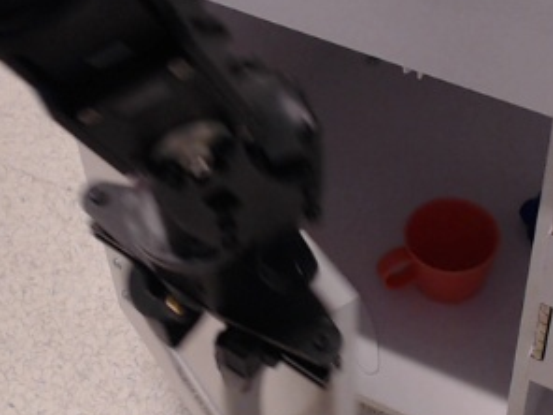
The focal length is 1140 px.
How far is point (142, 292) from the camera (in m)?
0.387
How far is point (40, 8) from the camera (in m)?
0.195
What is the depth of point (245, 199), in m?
0.285
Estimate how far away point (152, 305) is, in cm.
39.4
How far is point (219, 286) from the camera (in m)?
0.343
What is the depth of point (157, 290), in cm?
38.7
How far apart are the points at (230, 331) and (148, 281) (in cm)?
3.3
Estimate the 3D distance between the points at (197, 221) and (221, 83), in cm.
4.9
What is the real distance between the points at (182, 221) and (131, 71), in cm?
5.6
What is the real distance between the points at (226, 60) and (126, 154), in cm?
3.2
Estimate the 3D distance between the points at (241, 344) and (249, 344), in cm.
0.2
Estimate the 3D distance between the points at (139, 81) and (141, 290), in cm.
16.5
